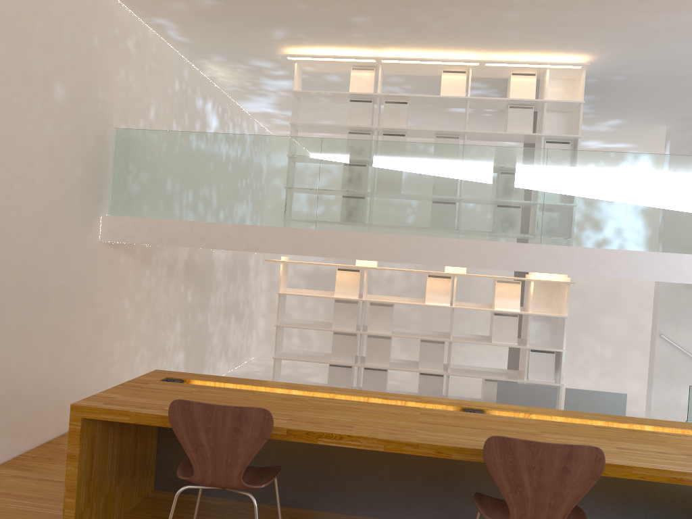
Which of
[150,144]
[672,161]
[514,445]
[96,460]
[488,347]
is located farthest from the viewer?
[488,347]

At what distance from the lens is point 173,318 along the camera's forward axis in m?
6.76

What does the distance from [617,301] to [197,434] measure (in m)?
8.99

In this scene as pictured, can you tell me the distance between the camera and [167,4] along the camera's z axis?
16.8 ft

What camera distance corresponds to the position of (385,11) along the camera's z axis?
496cm

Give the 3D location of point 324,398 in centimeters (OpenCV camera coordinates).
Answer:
(-10, 63, 272)

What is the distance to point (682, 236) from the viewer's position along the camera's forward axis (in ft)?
15.2

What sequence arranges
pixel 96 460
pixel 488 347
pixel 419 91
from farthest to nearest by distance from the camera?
pixel 488 347 → pixel 419 91 → pixel 96 460

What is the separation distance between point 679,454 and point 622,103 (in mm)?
5853

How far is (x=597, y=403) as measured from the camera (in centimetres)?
464

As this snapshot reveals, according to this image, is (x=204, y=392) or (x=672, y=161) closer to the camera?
(x=204, y=392)

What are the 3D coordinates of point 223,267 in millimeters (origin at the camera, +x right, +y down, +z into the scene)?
(-1710, 108, 8357)

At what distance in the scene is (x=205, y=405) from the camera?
2.13m

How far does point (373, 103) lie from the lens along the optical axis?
6186 millimetres

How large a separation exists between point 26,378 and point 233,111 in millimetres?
5026

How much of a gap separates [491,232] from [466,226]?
0.20 m

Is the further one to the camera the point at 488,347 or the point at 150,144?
the point at 488,347

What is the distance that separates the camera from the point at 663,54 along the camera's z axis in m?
5.45

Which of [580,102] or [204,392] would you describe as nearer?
[204,392]

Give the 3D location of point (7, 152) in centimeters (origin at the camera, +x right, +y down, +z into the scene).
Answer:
(-221, -70, 390)

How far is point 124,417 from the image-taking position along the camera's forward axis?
230cm

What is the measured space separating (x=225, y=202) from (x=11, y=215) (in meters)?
1.63

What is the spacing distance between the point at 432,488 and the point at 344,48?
4.42 metres
